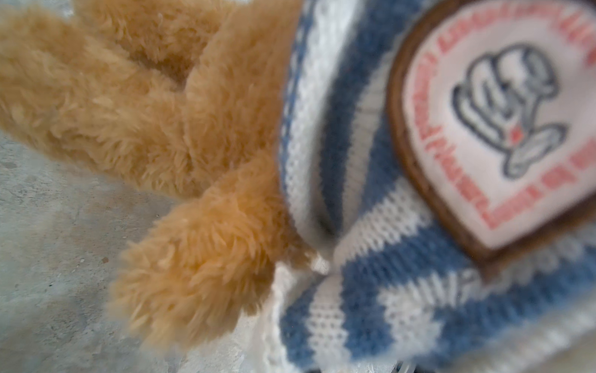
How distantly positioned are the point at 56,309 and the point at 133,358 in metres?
0.05

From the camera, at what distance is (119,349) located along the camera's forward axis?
0.482 ft

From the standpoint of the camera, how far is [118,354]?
0.14 meters

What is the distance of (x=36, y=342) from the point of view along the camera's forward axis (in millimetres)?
128

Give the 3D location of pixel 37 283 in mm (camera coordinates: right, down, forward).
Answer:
(-153, 53, 141)

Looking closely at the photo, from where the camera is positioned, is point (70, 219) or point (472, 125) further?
point (70, 219)

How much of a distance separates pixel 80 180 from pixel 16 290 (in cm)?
7.6

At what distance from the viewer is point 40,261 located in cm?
14.6

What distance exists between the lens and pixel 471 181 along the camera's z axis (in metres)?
0.05

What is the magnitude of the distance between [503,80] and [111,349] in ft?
0.69

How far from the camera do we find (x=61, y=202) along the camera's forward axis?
16.9 cm

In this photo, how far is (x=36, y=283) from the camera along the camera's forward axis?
0.14 metres

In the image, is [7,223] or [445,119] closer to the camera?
[445,119]

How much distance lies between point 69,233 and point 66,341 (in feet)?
0.21

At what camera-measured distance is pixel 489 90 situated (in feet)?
0.15

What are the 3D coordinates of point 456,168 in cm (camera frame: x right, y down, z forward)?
(2.9, -0.3, 4.7)

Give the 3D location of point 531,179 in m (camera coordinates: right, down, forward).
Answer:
(0.039, -0.001, 0.043)

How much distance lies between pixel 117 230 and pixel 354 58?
0.656 ft

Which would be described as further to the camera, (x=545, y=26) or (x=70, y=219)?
(x=70, y=219)

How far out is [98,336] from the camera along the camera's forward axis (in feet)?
0.47
